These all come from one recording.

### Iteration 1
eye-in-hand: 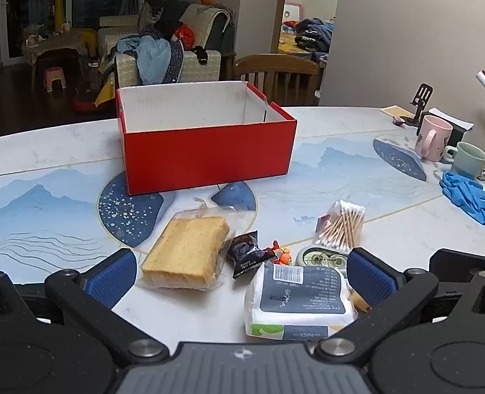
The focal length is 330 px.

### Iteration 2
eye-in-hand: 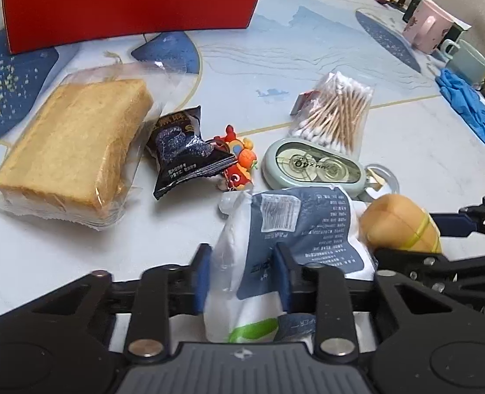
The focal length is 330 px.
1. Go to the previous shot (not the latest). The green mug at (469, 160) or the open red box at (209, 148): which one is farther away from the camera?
The green mug is the more distant one.
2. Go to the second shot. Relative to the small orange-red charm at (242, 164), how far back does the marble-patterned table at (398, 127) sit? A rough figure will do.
Depth difference is 0.11 m.
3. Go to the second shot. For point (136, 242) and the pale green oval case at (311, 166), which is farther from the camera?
I think the pale green oval case at (311, 166).
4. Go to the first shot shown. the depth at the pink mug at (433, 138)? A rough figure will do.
Around 0.67 m.
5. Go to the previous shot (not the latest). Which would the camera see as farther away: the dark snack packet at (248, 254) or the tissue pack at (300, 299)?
The dark snack packet is the more distant one.
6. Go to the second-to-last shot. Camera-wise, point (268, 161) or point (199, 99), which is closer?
That's point (268, 161).
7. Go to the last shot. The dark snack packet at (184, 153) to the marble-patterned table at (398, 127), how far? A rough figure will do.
That's roughly 0.27 m.
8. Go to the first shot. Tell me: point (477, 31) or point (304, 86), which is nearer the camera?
Point (477, 31) sits closer.
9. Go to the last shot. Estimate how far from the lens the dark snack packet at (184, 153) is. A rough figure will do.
Roughly 0.20 m from the viewpoint.
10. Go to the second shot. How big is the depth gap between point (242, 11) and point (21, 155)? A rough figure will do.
I'd say 0.17 m.
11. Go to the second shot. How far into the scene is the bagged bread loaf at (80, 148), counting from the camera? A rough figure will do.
About 0.17 m.
